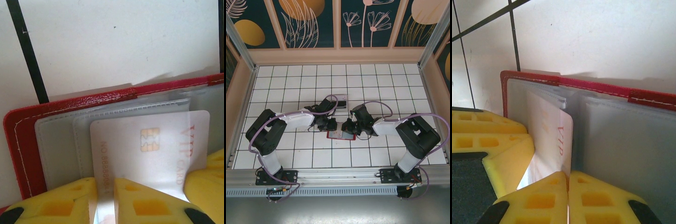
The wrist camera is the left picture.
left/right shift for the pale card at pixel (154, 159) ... right: 24 mm
